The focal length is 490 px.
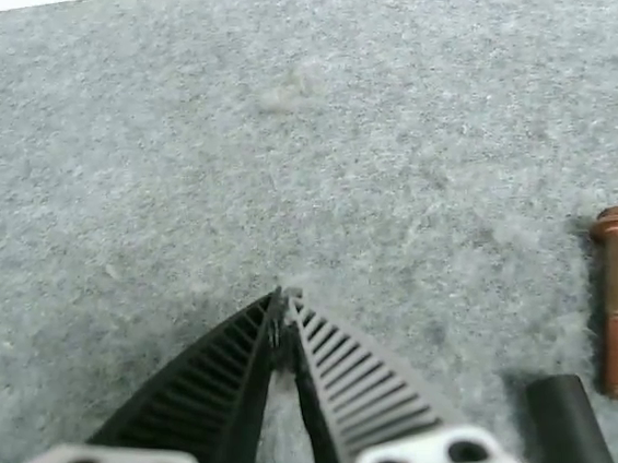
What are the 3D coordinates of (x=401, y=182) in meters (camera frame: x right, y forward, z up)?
(0.044, 0.235, 0.023)

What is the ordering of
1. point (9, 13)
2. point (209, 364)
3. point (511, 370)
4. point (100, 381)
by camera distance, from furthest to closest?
point (9, 13), point (100, 381), point (511, 370), point (209, 364)

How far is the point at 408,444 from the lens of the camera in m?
0.074

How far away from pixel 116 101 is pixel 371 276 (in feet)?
0.702

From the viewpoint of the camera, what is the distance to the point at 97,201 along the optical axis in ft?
0.864

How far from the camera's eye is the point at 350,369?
98 millimetres

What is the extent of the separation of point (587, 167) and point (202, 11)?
28.6cm

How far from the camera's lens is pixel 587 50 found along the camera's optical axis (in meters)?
0.271

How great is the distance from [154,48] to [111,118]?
74 millimetres

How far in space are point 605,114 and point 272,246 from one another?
17.3 centimetres

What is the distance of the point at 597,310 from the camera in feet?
0.592

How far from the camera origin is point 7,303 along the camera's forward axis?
0.231m

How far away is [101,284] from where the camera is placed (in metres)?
0.228

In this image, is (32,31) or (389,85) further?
(32,31)

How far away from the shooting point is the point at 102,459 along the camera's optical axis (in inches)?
2.77

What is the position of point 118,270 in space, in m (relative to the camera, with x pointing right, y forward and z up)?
(-0.089, 0.232, -0.018)

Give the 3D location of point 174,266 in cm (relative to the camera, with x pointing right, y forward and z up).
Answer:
(-6.2, 22.7, -1.6)

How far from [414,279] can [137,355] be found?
118mm

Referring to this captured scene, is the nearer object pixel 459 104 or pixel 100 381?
pixel 100 381

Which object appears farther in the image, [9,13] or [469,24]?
[9,13]

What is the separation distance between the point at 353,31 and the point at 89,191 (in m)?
0.191

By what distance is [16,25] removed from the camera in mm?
411

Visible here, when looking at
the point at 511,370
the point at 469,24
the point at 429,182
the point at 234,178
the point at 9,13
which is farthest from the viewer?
the point at 9,13
